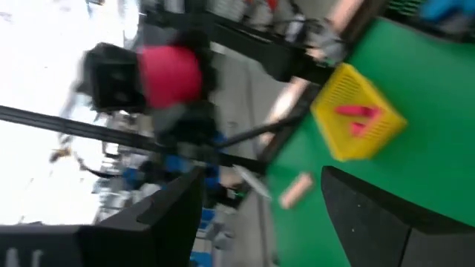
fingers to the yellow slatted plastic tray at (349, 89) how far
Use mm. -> 426
